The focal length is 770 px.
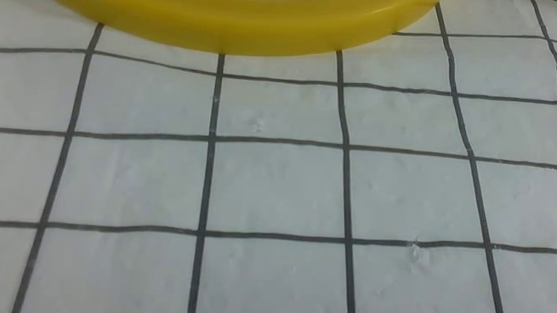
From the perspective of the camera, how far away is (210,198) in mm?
265

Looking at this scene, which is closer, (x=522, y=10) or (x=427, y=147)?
(x=427, y=147)

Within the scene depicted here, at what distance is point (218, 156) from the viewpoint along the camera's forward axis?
279 mm

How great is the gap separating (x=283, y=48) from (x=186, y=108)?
0.166ft

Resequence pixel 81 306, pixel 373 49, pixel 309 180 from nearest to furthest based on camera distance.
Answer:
pixel 81 306 → pixel 309 180 → pixel 373 49

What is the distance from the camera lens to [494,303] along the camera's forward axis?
0.814 feet

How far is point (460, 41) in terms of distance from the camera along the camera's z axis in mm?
343

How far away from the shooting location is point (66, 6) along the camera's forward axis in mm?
323

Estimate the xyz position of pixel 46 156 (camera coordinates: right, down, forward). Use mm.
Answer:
(-78, 0, 271)

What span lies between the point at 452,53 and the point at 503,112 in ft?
0.131

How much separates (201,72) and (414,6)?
101 mm

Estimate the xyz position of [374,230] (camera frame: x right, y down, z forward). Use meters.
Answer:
(0.033, 0.025, 0.263)

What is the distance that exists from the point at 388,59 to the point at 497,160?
68 mm

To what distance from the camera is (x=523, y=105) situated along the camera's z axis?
0.318 meters

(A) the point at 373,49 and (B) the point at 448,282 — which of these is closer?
(B) the point at 448,282

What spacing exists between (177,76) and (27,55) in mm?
55

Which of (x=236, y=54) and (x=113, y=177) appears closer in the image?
(x=113, y=177)

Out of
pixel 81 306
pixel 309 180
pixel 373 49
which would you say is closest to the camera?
pixel 81 306

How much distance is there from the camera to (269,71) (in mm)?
314

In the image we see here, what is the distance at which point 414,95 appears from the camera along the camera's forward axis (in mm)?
314

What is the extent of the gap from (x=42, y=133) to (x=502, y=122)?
176 mm

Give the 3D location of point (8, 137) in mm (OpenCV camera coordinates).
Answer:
(-91, -7, 275)

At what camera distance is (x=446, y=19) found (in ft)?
1.157
